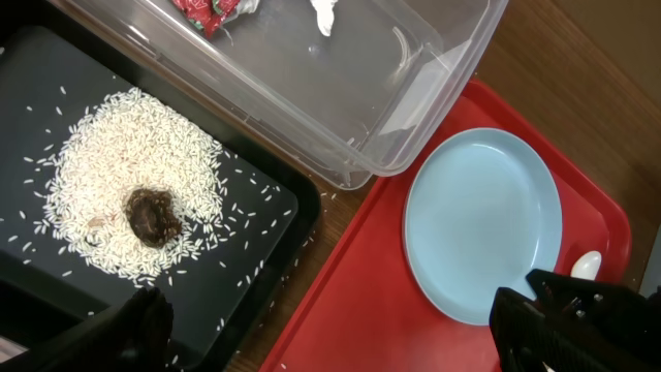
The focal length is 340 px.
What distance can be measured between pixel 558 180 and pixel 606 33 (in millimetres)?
207

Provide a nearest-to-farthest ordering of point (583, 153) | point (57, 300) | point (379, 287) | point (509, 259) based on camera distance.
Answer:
point (57, 300) < point (379, 287) < point (509, 259) < point (583, 153)

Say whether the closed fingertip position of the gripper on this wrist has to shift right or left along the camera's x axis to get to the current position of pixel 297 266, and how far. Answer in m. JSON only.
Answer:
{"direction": "left", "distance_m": 0.028}

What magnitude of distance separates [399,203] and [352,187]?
0.162 feet

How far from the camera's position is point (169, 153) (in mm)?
266

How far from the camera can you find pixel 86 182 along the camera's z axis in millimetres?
249

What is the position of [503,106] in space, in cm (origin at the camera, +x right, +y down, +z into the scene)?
(17.7, -8.3, 34.3)

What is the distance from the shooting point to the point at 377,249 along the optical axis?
12.19 inches

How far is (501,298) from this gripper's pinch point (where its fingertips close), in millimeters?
47

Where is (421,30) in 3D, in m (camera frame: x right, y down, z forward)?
(0.090, -0.157, 0.333)

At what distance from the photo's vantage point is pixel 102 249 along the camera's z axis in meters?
0.249

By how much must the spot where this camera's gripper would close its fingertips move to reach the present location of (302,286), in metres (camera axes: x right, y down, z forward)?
(-0.025, 0.052, 0.196)

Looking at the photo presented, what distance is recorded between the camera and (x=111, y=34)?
0.260 m

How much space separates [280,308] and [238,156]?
0.133m

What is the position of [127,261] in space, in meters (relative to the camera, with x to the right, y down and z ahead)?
(-0.155, 0.057, 0.253)

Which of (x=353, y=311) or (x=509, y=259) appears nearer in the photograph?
(x=353, y=311)

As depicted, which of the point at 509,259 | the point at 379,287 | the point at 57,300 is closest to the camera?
the point at 57,300

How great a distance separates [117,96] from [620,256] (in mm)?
532

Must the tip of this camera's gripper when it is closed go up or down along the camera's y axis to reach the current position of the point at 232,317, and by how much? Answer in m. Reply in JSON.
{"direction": "down", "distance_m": 0.072}

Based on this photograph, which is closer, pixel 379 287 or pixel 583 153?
pixel 379 287

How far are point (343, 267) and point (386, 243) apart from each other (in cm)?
4.7

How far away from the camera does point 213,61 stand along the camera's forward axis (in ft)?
0.625

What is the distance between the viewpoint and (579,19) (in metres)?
0.402

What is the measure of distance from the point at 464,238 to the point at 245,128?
0.234m

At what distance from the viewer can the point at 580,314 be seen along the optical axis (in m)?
0.292

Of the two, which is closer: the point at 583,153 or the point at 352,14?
the point at 352,14

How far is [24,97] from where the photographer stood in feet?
0.797
